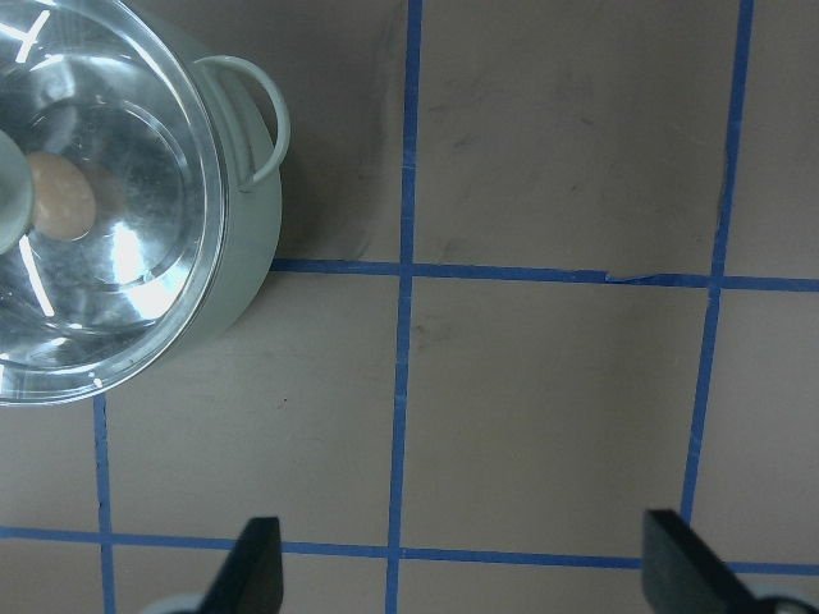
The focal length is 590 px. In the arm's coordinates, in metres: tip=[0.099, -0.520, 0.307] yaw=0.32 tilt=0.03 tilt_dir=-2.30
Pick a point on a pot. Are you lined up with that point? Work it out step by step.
Pot: pixel (252, 244)
Going straight down, the gripper lands at: (440, 338)
Offset right in the picture: about -0.117 m
Offset up in the picture: about 0.076 m
Picture right, in the arm's axes = (cos(yaw), sin(yaw)) = (cos(0.32), sin(0.32)) = (0.949, 0.315)
Picture up, in the arm's axes = (-sin(yaw), cos(yaw)) = (-0.315, 0.949)
Move = offset right * picture right + offset up * picture up = -0.117 * (0.949, 0.315) + 0.076 * (-0.315, 0.949) = (-0.135, 0.035) m
Goal = tip + move = (0.099, -0.520) + (-0.135, 0.035) = (-0.036, -0.485) m
Length of the move = sqrt((-0.135)^2 + 0.035^2) = 0.139 m
Lined up (within 0.02 m)? 0.139 >= 0.02, so no
